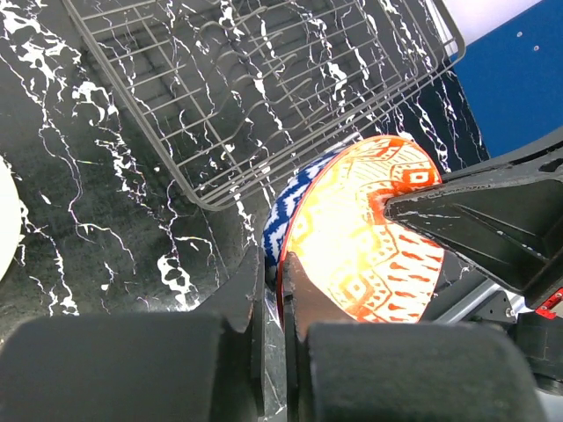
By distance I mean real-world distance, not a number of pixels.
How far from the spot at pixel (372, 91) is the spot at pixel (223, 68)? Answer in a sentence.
In the real scene, the spot at pixel (223, 68) and the spot at pixel (372, 91) are separated by 8.9 in, point to point.

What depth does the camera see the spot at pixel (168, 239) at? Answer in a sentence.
The distance between the lens and the spot at pixel (168, 239) is 13.7 in.

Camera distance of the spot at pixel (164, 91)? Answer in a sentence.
From the lens, the spot at pixel (164, 91) is about 14.6 in away.

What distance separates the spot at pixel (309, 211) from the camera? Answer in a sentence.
Seen from the camera, the spot at pixel (309, 211) lies at a depth of 6.8 in.

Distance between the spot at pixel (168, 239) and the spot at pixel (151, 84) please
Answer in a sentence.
As the crow flies, the spot at pixel (168, 239) to the spot at pixel (151, 84) is 6.6 in.

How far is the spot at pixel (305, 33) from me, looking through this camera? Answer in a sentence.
Judging by eye, the spot at pixel (305, 33) is 18.5 in from the camera.

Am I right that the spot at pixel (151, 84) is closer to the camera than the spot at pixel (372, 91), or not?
Yes

